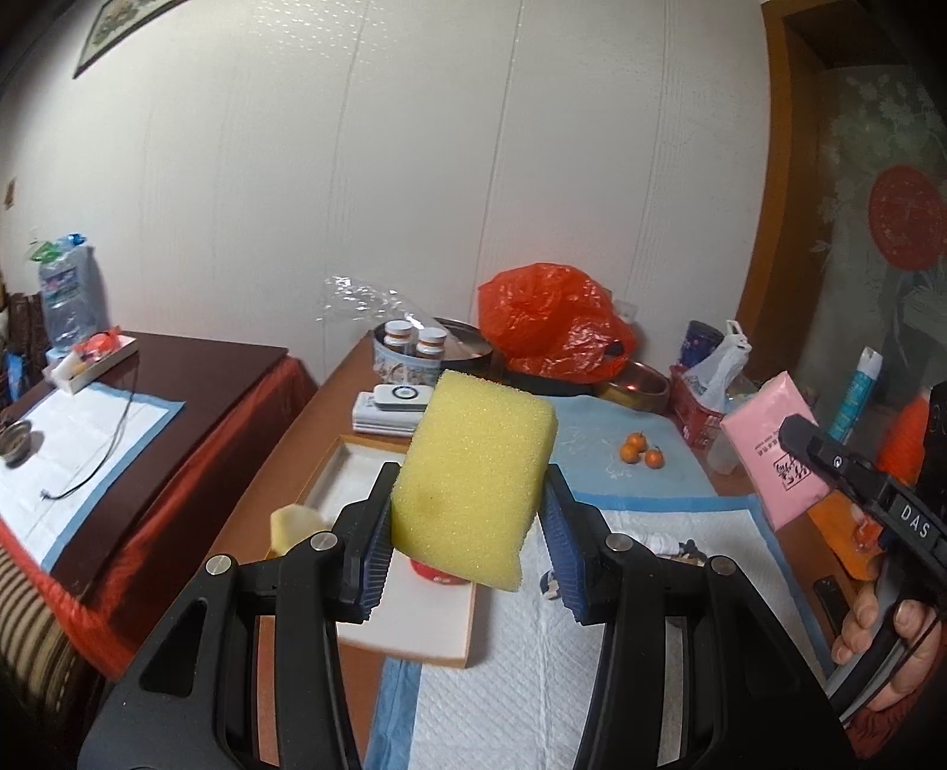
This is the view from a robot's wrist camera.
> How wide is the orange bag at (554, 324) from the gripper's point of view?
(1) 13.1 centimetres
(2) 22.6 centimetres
2
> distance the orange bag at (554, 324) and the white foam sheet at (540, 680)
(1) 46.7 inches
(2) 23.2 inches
2
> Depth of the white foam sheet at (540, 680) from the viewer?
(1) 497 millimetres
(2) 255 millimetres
2
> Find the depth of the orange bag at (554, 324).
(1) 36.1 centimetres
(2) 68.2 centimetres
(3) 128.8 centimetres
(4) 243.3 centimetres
2
